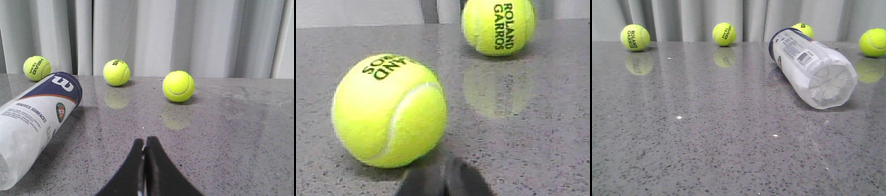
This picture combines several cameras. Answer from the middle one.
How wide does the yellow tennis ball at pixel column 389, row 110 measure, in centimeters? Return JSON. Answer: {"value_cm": 6.8}
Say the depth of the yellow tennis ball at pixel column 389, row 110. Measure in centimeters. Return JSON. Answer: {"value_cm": 30.1}
